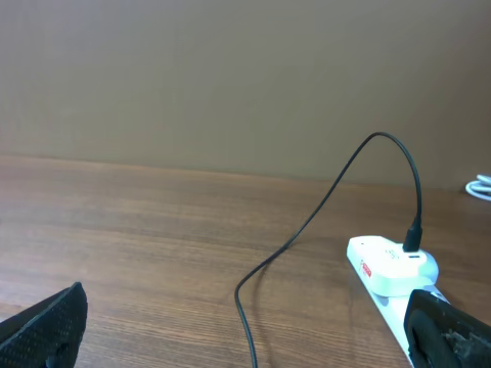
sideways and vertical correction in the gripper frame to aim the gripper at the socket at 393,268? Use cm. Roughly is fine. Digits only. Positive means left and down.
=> -14, 13
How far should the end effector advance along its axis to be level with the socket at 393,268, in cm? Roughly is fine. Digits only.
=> 18
